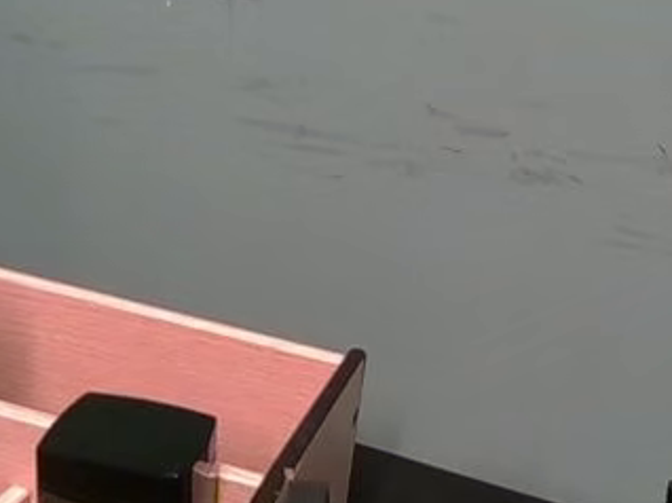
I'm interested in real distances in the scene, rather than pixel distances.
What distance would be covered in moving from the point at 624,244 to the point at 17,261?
0.352 m

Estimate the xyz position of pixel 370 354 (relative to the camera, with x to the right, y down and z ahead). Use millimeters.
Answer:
(20, 55, 449)

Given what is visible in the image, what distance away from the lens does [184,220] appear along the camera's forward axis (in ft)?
1.528

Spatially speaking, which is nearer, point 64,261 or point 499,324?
point 499,324

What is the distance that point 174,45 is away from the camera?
431 millimetres

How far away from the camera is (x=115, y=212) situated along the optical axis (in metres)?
0.481

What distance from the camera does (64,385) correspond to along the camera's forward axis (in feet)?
1.037

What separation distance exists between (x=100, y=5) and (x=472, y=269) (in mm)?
231

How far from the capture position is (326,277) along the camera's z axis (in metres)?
0.444

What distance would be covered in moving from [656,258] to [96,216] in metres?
0.304

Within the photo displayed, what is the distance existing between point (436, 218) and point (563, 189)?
65 millimetres

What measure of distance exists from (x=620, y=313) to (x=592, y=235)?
0.137ft

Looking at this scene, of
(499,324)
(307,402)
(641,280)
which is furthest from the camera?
(499,324)

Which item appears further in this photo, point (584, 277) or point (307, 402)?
point (584, 277)

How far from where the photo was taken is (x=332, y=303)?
1.469ft

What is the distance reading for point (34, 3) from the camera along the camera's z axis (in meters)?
0.455

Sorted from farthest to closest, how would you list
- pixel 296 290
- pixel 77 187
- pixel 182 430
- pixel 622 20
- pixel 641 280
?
1. pixel 77 187
2. pixel 296 290
3. pixel 641 280
4. pixel 622 20
5. pixel 182 430

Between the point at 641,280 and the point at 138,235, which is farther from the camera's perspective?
the point at 138,235

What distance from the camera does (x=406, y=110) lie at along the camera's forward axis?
39.5 cm

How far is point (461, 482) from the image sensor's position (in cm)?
42.6

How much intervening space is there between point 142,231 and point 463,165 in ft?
0.621

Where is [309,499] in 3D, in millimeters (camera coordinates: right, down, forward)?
(-4, 46, 156)

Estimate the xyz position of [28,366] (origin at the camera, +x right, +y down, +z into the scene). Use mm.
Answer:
(-109, 41, 318)
